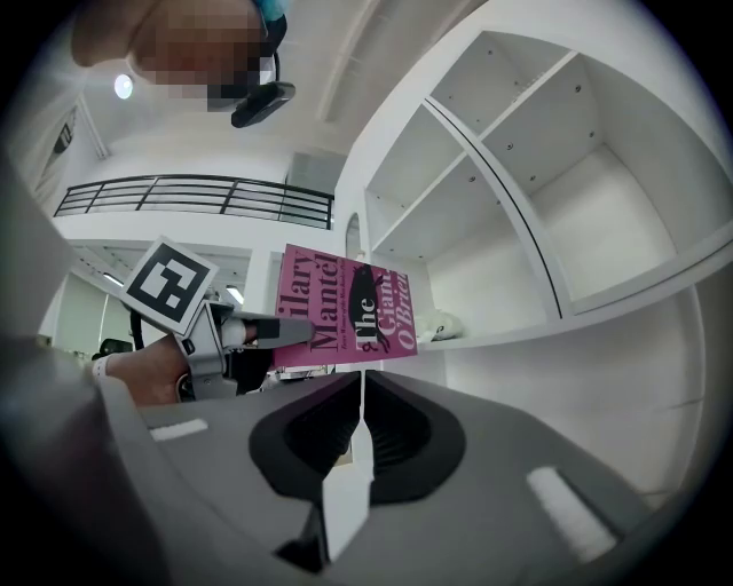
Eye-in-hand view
I want the one farther from the camera, the spot at (458, 300) or the pink-covered book near (343, 306).
spot at (458, 300)
Is the spot at (277, 197) farther from the camera than the spot at (345, 356), or is it the other way around?
spot at (277, 197)
How much distance separates the camera from the spot at (472, 400) (mm)?
63
